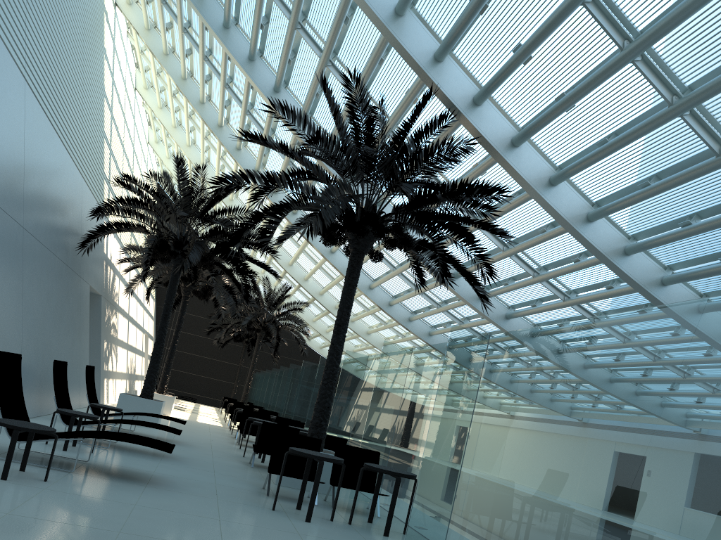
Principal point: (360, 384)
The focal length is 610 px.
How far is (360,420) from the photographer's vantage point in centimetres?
1236

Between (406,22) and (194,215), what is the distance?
649 centimetres

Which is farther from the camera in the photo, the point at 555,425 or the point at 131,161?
the point at 131,161

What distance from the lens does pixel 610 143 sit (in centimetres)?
919

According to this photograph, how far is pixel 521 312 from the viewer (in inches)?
646

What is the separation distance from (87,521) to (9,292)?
6.39 metres

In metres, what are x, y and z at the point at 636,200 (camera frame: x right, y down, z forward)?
(4.40, -2.94, 9.79)

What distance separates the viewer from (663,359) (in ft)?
14.7

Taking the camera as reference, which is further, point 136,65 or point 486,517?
point 136,65

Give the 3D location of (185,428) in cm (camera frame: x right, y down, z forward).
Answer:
(-477, 121, 1673)

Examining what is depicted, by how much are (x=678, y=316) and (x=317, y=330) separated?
30469 millimetres

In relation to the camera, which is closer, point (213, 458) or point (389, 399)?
point (389, 399)

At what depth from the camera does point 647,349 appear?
468cm

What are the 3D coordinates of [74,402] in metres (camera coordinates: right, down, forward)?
(-6.86, 0.44, 14.72)

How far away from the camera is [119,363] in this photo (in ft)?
73.5

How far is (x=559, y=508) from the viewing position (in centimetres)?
528

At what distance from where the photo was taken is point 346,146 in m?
10.0

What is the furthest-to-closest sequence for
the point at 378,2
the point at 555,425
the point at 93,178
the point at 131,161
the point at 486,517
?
1. the point at 131,161
2. the point at 93,178
3. the point at 378,2
4. the point at 486,517
5. the point at 555,425

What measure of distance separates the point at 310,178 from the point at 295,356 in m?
30.2

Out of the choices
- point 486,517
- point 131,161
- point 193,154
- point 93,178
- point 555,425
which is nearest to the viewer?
point 555,425

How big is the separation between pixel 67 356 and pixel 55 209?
327 cm

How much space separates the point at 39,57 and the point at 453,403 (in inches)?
402

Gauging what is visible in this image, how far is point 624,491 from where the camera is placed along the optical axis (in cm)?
455
